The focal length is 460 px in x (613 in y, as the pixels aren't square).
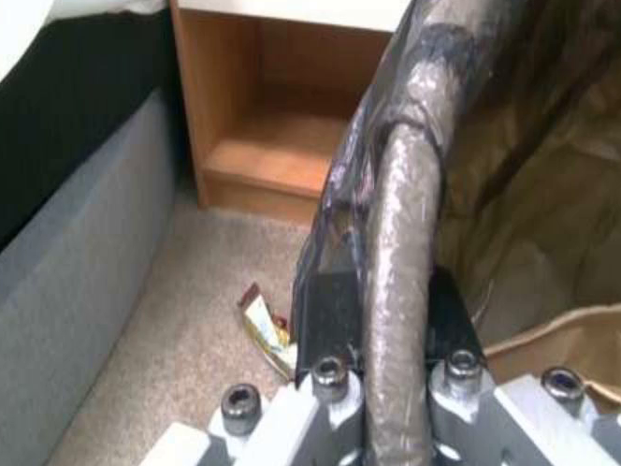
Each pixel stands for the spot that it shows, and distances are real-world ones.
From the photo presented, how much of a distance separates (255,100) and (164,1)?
0.310 m

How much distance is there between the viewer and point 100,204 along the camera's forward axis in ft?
1.958

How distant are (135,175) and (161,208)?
0.094 meters

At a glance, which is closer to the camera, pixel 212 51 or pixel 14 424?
pixel 14 424

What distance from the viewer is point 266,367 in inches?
25.03

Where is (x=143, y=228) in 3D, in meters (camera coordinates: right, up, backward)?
(-0.256, 0.005, -0.713)

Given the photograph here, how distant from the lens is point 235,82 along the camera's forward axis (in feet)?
2.839

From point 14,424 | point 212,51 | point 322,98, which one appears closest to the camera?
point 14,424

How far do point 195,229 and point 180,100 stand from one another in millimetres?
167

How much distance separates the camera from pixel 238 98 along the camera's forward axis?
88.8 centimetres

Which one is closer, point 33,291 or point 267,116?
point 33,291

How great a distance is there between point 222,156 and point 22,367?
0.426m

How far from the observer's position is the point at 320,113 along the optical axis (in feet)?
3.040

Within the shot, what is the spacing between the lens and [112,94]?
0.606 m

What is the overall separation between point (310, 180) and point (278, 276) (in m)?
0.144

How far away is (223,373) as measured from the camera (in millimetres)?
628

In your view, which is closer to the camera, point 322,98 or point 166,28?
point 166,28

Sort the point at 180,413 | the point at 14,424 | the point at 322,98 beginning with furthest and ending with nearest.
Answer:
the point at 322,98, the point at 180,413, the point at 14,424

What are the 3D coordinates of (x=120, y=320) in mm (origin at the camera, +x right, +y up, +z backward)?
(-272, -93, -663)

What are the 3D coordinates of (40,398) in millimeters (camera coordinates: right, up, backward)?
(-301, -138, -519)

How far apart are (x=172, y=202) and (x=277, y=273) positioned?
21.6cm

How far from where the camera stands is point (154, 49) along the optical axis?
2.233 feet

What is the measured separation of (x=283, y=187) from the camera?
79.4 centimetres
